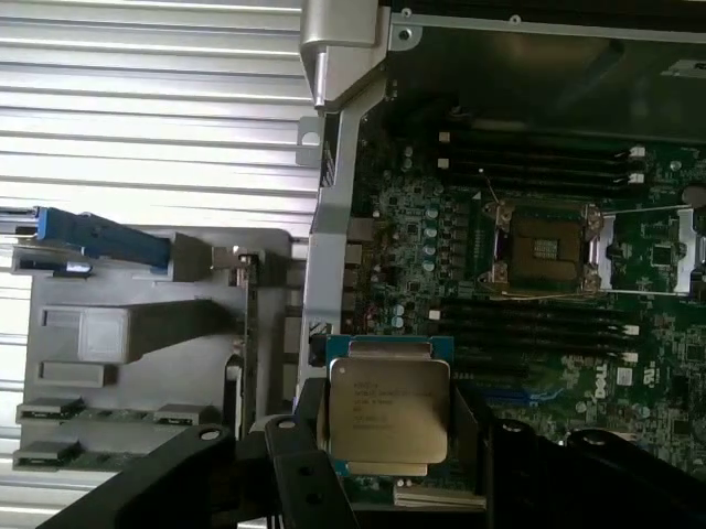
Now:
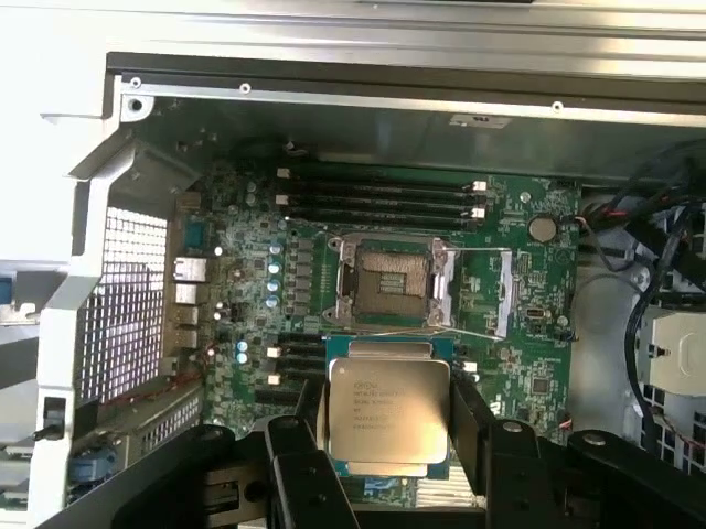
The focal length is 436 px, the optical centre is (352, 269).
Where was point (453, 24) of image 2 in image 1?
out of view
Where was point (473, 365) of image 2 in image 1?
[636, 328]
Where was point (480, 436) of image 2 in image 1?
on the gripper
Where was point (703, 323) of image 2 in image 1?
out of view
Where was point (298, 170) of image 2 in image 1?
[455, 135]
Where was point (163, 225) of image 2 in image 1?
hidden
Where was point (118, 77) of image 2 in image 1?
[387, 8]
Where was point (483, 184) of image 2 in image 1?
[642, 150]
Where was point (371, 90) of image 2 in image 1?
[639, 24]
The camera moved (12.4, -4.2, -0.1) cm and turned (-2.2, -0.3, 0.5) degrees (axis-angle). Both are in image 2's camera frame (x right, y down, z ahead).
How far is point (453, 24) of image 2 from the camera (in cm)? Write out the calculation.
In image 1: out of view, so can't triangulate
Estimated depth ≈ 18.4 cm
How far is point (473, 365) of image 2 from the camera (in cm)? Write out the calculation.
In image 1: (636, 328)
Lens distortion: small
Corrected for the turn = (636, 328) rotated by (2.2, 0.3, -0.5) degrees = (638, 309)
Parallax in x = 638 - 473 = 165 px
Pixels from centre = 638 - 352 = 286 px
Depth = (focal length × move right - pixels from centre × move ahead) / parallax = (436 × 12.4 - 286 × (-0.1)) / 165 = (5406.4 - (-28.6)) / 165 = 5435 / 165 = 32.9 cm
